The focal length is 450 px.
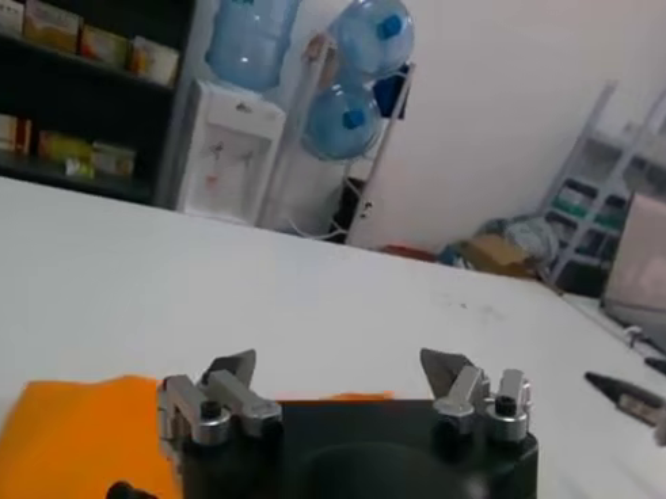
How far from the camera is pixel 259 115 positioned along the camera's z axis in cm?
148.8

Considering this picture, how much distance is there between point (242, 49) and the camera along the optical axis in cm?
146.3

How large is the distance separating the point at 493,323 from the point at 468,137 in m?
1.793

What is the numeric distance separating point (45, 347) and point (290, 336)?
0.709 ft

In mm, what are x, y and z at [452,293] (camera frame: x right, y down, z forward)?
(194, 72, 730)

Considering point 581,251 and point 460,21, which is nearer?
point 460,21

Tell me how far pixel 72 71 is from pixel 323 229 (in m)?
1.209

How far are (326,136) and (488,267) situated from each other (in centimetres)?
121.9

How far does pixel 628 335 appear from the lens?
2.690 ft

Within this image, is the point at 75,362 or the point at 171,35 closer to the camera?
the point at 75,362

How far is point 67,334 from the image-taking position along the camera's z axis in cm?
34.7

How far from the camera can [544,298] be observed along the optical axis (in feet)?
2.906

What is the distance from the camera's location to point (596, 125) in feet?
8.184

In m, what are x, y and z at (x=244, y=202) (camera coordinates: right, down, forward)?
(-0.329, -0.173, 1.654)

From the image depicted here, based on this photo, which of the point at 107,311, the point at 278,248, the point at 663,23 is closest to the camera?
the point at 107,311

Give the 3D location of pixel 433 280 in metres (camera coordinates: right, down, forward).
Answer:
(0.169, 0.052, 0.759)

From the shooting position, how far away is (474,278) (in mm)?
845

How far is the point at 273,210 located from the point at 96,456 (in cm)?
181.8

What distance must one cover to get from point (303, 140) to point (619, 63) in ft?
6.100

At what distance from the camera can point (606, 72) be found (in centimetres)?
237.9

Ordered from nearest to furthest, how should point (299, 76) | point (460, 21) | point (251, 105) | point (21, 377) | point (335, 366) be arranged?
point (21, 377) → point (335, 366) → point (251, 105) → point (299, 76) → point (460, 21)

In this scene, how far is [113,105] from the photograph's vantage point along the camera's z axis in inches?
64.03

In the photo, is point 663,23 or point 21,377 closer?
point 21,377
